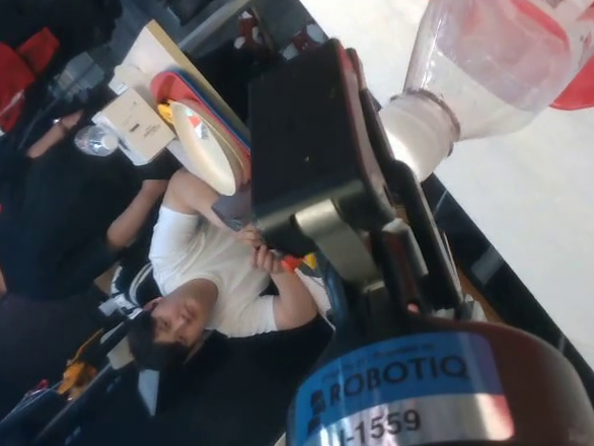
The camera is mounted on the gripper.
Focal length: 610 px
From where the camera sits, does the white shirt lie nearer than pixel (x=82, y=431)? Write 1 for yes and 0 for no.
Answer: 1
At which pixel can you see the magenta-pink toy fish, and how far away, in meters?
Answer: This photo doesn't show any magenta-pink toy fish.
